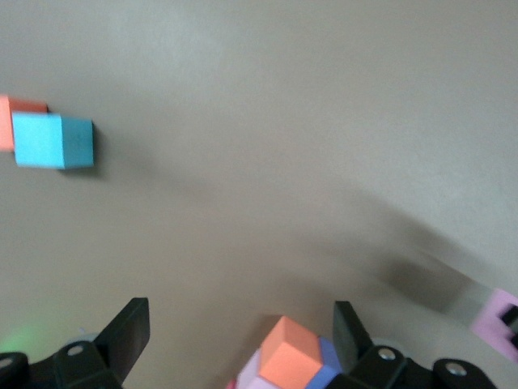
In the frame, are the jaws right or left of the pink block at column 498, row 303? left
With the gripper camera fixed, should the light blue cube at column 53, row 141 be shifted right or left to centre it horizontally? right
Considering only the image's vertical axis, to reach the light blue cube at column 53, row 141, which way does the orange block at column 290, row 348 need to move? up
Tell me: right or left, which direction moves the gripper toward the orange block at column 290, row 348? right
